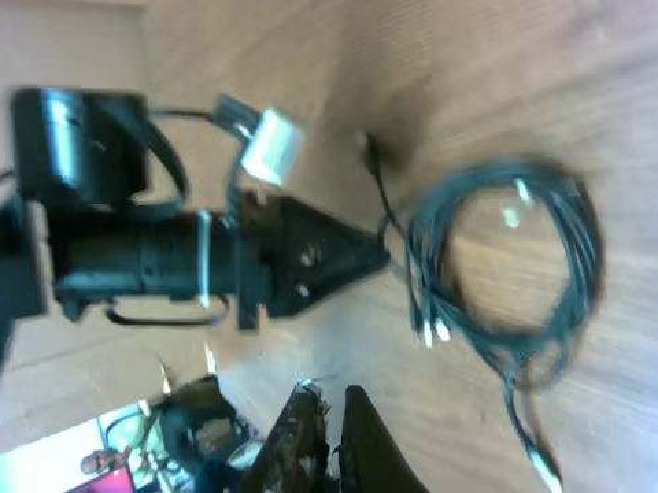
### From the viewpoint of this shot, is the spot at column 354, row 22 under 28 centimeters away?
No.

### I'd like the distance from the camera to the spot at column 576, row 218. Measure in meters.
~0.242 meters.

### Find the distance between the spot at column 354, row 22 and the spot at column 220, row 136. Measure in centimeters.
~35.2 centimeters.

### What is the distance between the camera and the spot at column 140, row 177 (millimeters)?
~254 millimeters.

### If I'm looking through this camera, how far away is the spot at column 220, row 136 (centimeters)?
~66.4 centimeters.

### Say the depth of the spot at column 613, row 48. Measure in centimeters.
~21.2 centimeters.

